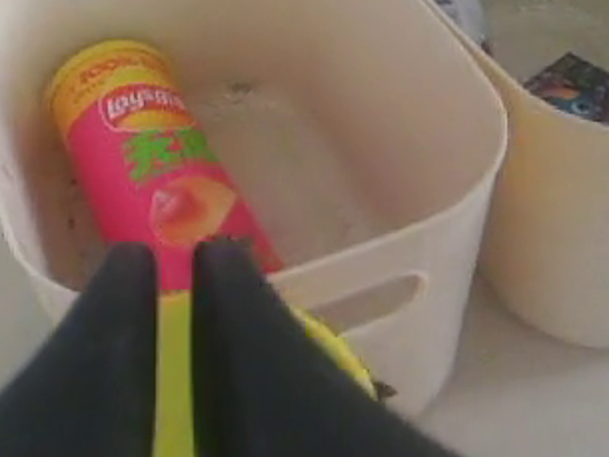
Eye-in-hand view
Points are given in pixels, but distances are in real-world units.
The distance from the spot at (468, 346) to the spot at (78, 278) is 7.1 in.
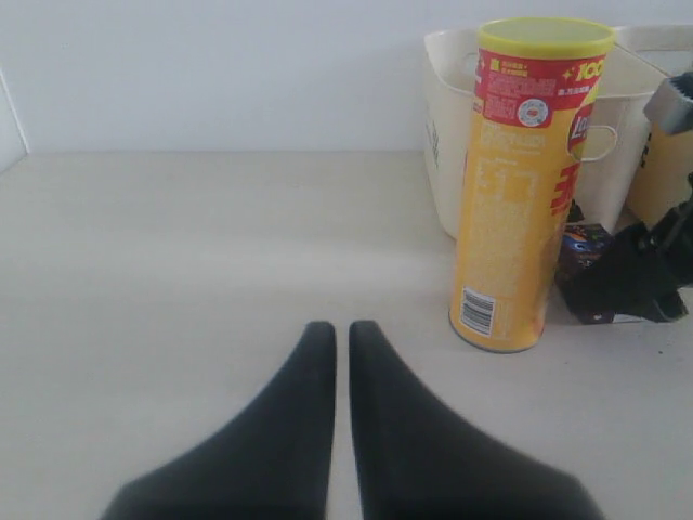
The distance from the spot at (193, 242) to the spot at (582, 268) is 13.1 in.
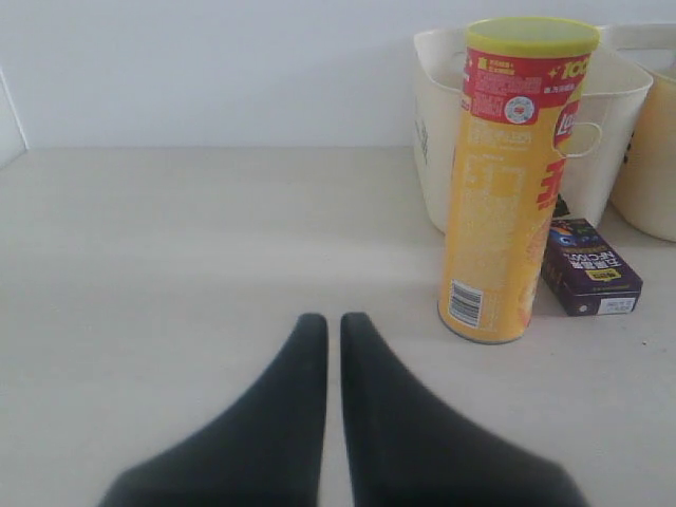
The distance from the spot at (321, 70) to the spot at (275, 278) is 11.8 in.
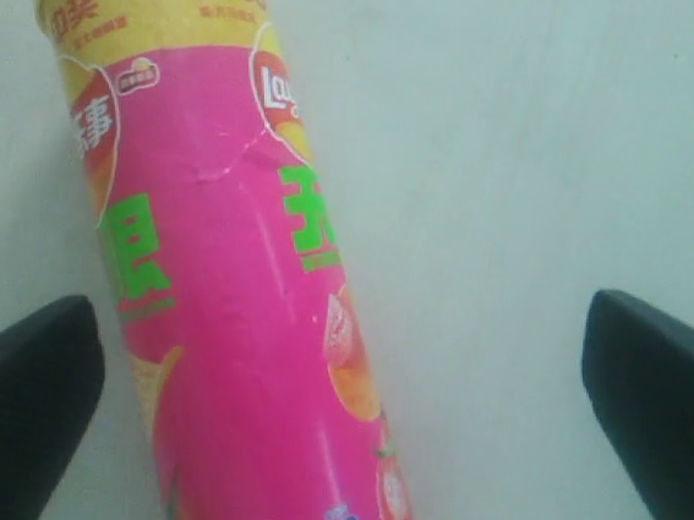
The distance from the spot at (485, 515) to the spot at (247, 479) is 4.0 in.
